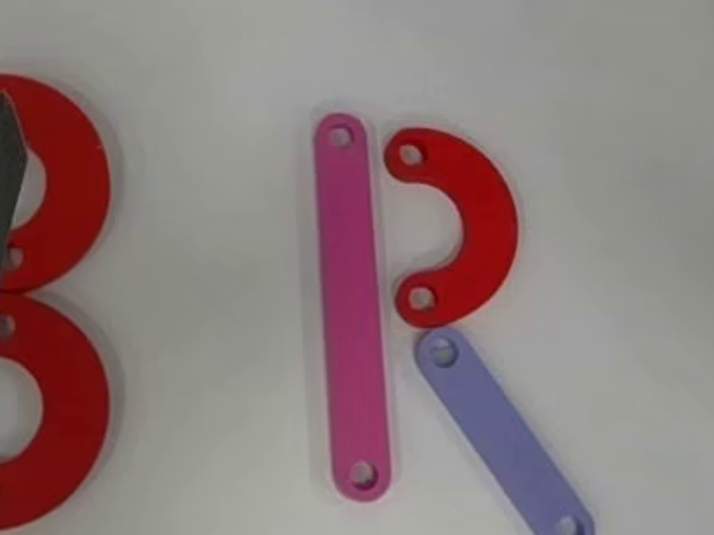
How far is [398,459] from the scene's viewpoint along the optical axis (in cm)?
37.3

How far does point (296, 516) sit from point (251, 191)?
0.11 meters

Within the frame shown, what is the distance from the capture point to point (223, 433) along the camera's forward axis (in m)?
0.37

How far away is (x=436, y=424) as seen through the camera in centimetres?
37.7

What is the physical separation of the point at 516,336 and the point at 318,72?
0.12m

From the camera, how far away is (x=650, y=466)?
0.39 metres

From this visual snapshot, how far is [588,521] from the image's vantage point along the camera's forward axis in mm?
377

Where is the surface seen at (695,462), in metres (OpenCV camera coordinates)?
(0.117, 0.067, 0.390)

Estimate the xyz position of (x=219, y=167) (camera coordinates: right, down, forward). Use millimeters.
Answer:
(-46, -34, 381)

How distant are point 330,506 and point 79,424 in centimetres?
8.4

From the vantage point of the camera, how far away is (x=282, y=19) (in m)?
0.39

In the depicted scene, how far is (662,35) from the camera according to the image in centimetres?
41.8

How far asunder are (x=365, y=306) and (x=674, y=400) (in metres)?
0.11

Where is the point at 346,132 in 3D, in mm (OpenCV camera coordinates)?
(-3, -47, 388)

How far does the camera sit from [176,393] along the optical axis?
1.200ft

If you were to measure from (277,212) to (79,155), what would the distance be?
0.07 m

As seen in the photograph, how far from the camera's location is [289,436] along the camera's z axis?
0.37m
